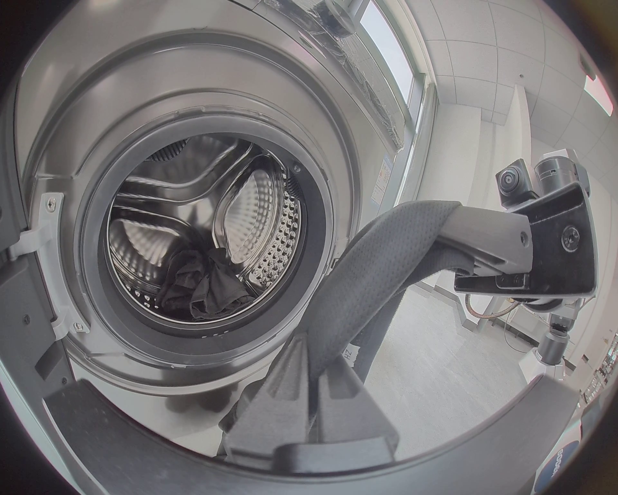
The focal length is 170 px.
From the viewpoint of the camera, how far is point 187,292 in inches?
11.51

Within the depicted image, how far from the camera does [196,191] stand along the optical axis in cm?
33.5

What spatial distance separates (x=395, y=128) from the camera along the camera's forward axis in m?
0.269

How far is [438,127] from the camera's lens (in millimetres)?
1621

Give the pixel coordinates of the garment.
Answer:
(380, 258)

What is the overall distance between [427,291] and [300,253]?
2.443 metres

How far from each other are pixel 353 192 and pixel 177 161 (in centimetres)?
38.9

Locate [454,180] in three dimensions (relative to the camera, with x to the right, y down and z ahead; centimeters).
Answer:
(186.4, -85.4, 161.4)

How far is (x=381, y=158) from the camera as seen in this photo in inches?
11.45

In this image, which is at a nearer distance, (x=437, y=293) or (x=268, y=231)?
(x=268, y=231)

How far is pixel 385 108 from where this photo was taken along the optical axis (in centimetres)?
22.5

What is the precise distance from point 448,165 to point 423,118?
711 millimetres

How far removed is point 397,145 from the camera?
1.008 feet

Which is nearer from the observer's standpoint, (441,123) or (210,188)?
(210,188)

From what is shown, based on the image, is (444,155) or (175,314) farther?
(444,155)

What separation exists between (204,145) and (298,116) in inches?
12.39

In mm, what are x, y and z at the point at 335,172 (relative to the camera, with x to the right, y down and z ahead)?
(40, -110, 230)

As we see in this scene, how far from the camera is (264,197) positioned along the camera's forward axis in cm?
49.5
